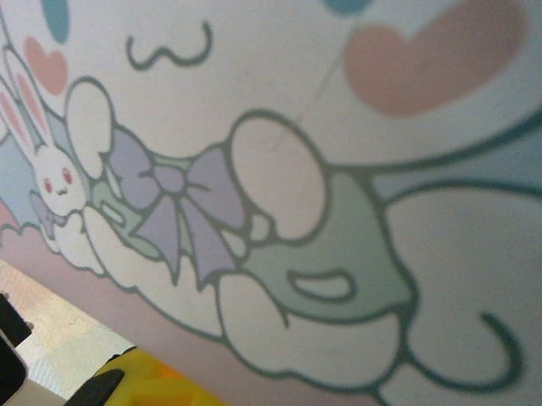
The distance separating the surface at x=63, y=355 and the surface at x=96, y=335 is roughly 0.09 m.
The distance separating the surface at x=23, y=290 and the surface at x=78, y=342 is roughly 0.09 m.
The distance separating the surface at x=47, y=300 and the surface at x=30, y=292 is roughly 0.03 m.
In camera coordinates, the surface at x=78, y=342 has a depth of 0.27 m.
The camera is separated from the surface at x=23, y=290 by 0.31 m.
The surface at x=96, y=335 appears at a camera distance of 0.25 m.
